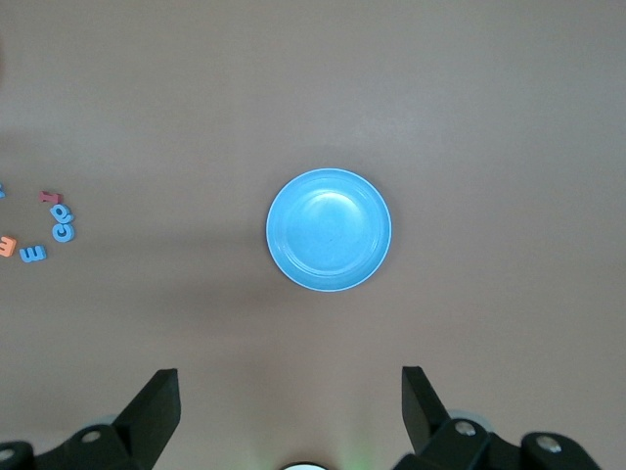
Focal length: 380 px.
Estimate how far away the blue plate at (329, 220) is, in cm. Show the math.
Physical span ≈ 19.7 cm
Opposite edges: (266, 230), (390, 230)
Span in the image = 390 − 266 = 124 px
Distance = focal length × physical span ÷ span in the image = 380 × 19.7 ÷ 124 = 60.4 cm
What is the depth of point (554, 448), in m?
0.092
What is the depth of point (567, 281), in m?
0.632
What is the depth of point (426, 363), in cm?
66.2
